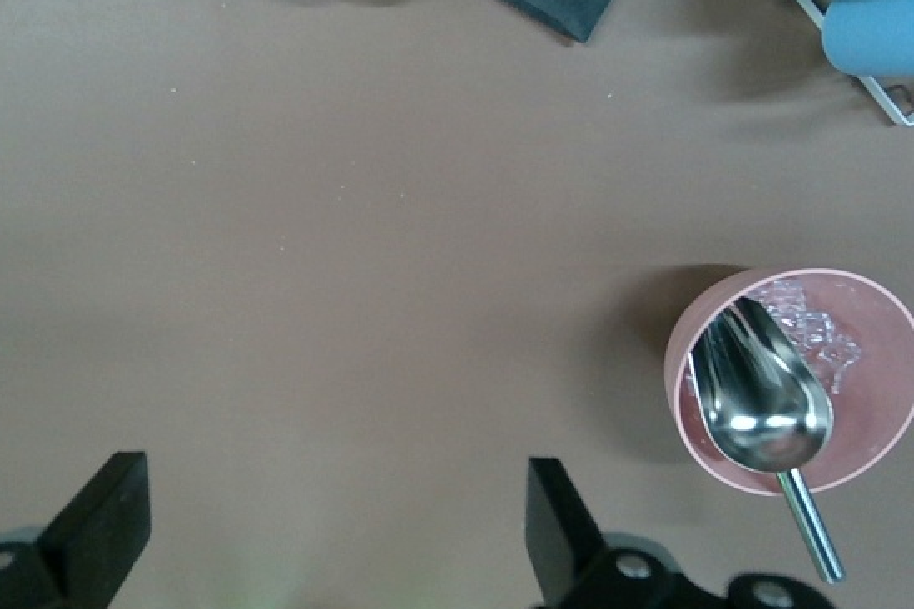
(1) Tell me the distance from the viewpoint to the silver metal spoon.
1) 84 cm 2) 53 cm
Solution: 2)
